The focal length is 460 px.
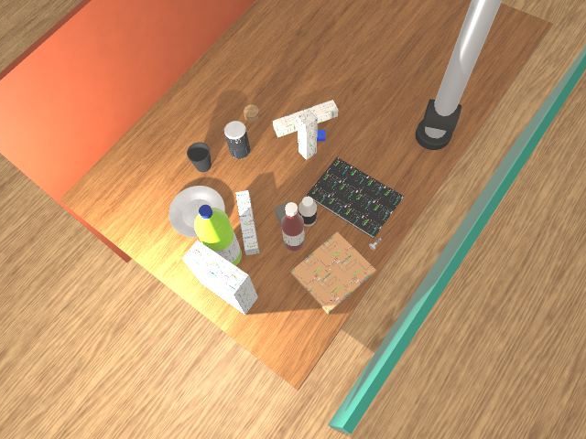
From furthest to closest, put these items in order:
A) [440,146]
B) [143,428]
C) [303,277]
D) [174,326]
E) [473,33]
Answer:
[174,326], [143,428], [440,146], [303,277], [473,33]

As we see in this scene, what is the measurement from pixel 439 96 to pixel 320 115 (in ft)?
1.172

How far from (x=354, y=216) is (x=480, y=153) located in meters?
1.086

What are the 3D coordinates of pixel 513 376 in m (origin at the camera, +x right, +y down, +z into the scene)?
(0.814, 0.583, 1.772)

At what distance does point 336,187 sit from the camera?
1.395 meters

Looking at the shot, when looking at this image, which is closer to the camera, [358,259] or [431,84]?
[358,259]

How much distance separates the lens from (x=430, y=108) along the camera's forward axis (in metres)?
1.337

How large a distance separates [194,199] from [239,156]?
0.197 metres

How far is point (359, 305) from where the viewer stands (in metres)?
1.892

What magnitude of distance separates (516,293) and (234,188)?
4.041 ft

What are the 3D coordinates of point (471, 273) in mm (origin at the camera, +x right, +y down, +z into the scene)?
(724, 219, 1935)

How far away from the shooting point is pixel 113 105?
1.402 m

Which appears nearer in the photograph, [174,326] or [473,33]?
[473,33]

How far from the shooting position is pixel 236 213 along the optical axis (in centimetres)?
138.5

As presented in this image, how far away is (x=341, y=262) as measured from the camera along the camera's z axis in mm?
1289

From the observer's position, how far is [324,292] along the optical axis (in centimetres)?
125.7

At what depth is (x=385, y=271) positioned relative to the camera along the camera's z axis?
194.8 cm
